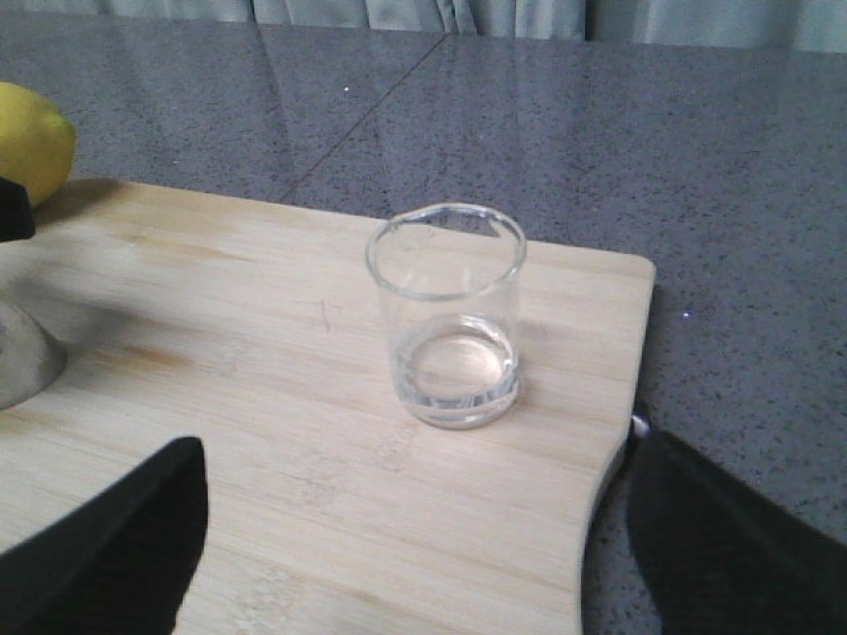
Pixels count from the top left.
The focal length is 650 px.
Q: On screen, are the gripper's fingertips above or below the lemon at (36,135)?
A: below
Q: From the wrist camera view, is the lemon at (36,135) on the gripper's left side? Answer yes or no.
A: yes
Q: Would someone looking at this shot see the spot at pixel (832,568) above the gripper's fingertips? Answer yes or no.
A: no
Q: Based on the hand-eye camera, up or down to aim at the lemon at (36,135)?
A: up
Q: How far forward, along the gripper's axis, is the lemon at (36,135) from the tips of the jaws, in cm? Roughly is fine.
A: 23
